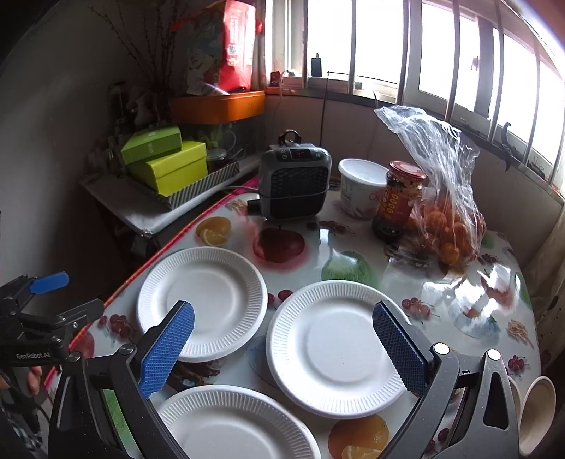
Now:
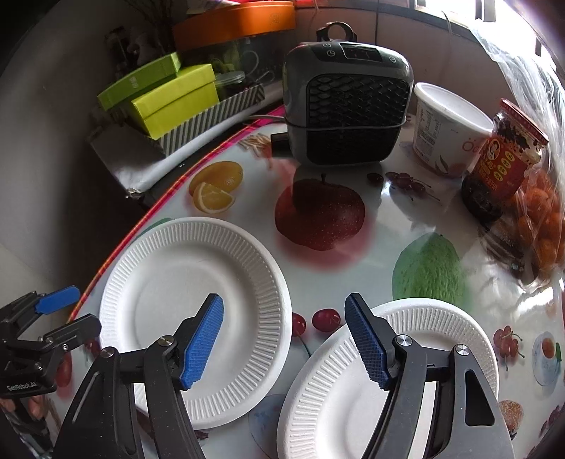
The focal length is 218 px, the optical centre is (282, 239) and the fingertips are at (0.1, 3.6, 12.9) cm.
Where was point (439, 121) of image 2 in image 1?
[351, 185]
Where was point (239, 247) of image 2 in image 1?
[235, 262]
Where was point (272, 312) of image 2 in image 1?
[257, 292]
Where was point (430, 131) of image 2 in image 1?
[348, 191]
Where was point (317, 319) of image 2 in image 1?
[280, 294]
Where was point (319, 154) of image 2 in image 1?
[277, 213]
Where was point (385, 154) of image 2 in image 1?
[317, 210]
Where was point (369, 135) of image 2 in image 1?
[306, 200]
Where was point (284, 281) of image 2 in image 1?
[262, 278]
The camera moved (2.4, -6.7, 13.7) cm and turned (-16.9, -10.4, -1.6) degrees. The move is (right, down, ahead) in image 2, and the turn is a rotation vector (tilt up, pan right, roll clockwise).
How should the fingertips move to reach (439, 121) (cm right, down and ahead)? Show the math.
In image 1: (351, 185)
Lens distortion: too large to triangulate
Depth ≈ 16.2 cm
Right of the camera ≈ 16.9 cm
Down from the camera ≈ -12.6 cm
From the fingertips = (right, down, depth) − fingertips = (16.9, -12.6, 16.2) − (0.1, 3.6, 12.9) = (16.8, -16.2, 3.3) cm
Between the fingers? no
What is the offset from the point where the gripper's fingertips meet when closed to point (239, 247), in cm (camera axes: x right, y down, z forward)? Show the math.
In image 1: (235, 262)
Lens distortion: small
With the camera's turn undone = (235, 262) rotated by (16.9, 10.4, 1.6) degrees = (275, 196)
Disparity in y = 196 − 247 = -51 px
Pixels from centre = 196 − 239 = -43 px
Depth = (focal length × move down − pixels from centre × move ahead) ÷ disparity = (218 × (-6.7) − (-43) × 13.7) ÷ (-51) = (-1460.6 − (-589.1)) ÷ (-51) = -871.5 ÷ (-51) = 17.1 cm
Right of the camera = (x − centre x) × depth ÷ focal length = (239 − 282) × 17.1 ÷ 218 = -3.4 cm
Down from the camera = (y − centre y) × depth ÷ focal length = (247 − 239) × 17.1 ÷ 218 = 0.6 cm
From the fingertips = (right, down, depth) − fingertips = (-3.4, 0.6, 17.1) − (0.1, 3.6, 12.9) = (-3.5, -3.0, 4.2) cm
Between the fingers? no
